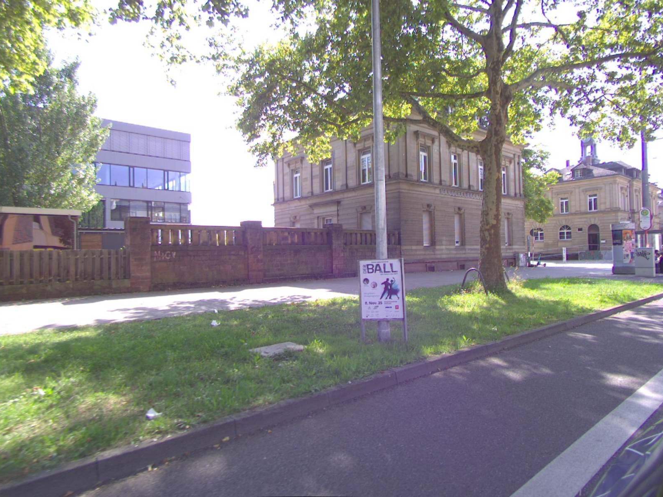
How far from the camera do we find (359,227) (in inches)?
853

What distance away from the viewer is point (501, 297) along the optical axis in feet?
37.2

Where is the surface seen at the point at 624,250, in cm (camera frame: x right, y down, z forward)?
(1627, 11, 2391)

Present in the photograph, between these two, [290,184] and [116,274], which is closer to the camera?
[116,274]

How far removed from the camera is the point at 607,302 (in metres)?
10.5

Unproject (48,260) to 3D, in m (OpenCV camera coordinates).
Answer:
(-8.73, 0.36, 12.21)

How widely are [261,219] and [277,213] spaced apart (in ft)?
51.7

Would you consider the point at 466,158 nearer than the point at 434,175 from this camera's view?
No

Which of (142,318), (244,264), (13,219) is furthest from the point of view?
(244,264)

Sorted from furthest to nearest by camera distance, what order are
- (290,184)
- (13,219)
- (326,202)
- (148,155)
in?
(148,155) → (290,184) → (326,202) → (13,219)

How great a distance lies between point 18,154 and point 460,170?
25657mm

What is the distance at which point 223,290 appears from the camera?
13939 mm

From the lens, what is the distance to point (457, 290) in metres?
13.0

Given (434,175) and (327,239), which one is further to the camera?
(434,175)

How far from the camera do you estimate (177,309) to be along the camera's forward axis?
965cm

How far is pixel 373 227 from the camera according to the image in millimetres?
22406

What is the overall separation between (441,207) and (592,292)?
13936 mm

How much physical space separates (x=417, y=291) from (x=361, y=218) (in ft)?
44.1

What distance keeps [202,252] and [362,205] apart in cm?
1247

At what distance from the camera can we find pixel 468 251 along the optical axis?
2826cm

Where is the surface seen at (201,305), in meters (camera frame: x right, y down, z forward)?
(-3.35, 1.40, 10.40)

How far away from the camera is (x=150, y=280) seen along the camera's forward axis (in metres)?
14.3

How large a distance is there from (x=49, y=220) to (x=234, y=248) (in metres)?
6.47
